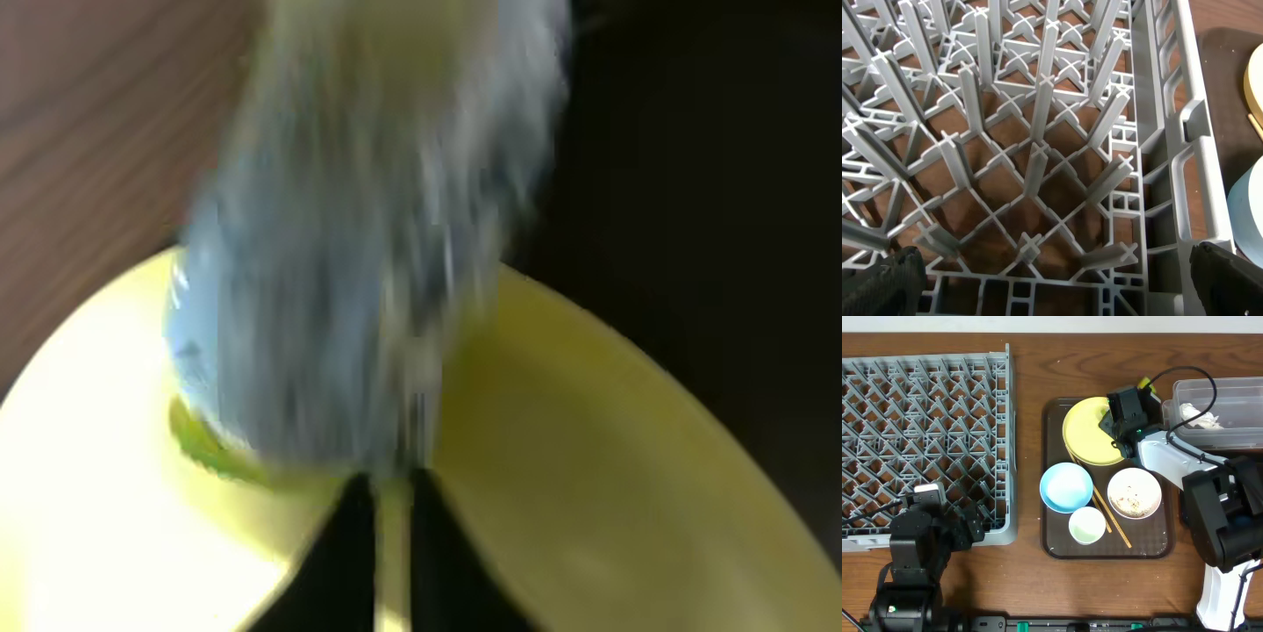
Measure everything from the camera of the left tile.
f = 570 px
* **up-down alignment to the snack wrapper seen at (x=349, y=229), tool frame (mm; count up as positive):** 44
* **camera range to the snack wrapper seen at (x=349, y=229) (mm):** 97
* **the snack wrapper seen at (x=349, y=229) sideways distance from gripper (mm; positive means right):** -5
